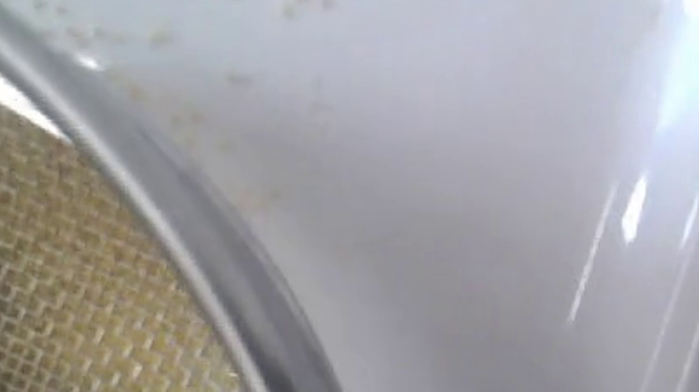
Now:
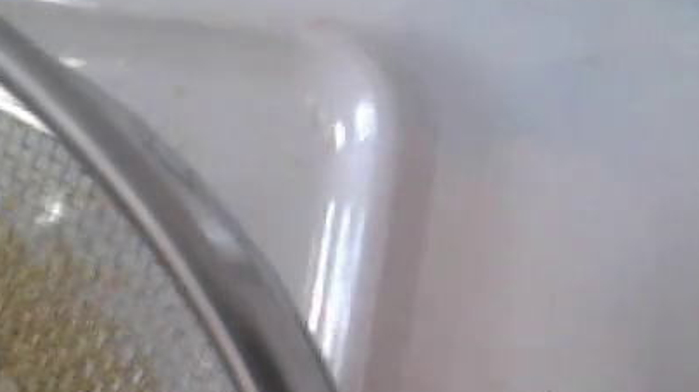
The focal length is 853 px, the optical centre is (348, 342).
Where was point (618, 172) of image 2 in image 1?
out of view
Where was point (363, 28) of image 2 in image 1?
out of view
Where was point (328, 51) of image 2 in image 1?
out of view
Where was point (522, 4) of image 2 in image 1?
out of view
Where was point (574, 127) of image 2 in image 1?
out of view
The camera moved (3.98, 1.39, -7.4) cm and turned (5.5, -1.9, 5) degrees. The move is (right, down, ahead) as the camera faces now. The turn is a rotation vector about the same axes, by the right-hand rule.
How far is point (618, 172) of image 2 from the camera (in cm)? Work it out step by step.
In image 1: out of view, so can't triangulate
Estimated depth ≈ 18.7 cm
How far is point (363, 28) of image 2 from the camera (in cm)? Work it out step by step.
In image 1: out of view, so can't triangulate
Estimated depth ≈ 19.4 cm
